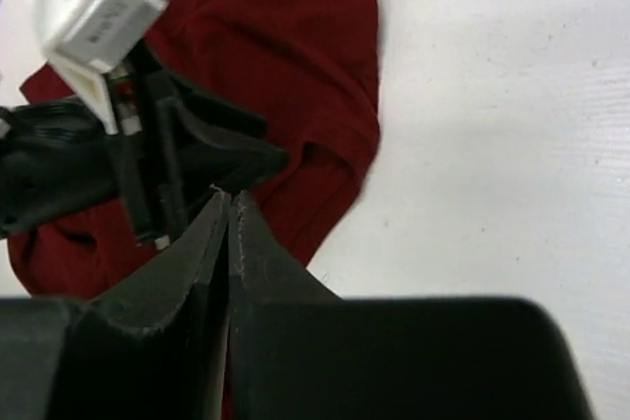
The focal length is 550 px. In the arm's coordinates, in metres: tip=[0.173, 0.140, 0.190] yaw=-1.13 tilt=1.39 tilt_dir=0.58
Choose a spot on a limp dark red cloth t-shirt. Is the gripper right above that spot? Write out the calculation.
Limp dark red cloth t-shirt: pixel (274, 31)
Spot straight below the gripper: (463, 292)
Offset right in the picture ≈ -0.079 m
Offset up in the picture ≈ 0.173 m
Picture right, in the arm's axes = (cos(yaw), sin(yaw)) = (cos(-1.13), sin(-1.13)) = (0.427, -0.904)
Picture up, in the arm's axes = (-sin(yaw), cos(yaw)) = (0.904, 0.427)
Move = offset right × picture right + offset up × picture up = -0.079 × (0.427, -0.904) + 0.173 × (0.904, 0.427) = (0.123, 0.145) m
Target = tip + move = (0.173, 0.140) + (0.123, 0.145) = (0.296, 0.285) m
Distance to move = √(0.123² + 0.145²) = 0.190 m
Lined up (within 0.02 m)? 0.190 ≥ 0.02, so no
